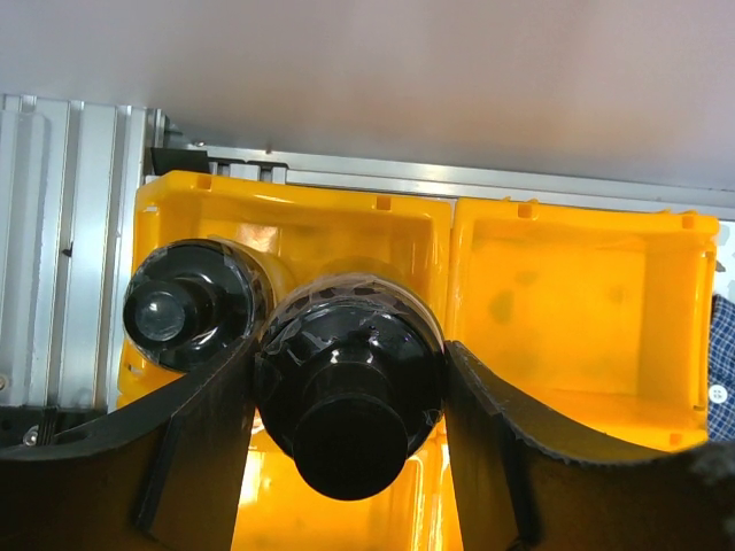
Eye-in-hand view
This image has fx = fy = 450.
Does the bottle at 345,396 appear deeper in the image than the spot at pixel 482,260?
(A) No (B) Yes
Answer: (A)
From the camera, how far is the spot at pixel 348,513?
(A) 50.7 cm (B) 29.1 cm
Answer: (B)
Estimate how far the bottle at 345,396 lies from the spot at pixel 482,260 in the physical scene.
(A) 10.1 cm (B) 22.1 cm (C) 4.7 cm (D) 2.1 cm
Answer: (B)
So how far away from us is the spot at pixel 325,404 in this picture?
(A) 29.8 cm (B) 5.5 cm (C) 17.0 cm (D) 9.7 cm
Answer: (D)
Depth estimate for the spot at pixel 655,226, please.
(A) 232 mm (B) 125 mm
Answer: (A)
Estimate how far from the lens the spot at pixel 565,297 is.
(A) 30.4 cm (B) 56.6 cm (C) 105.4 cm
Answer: (A)
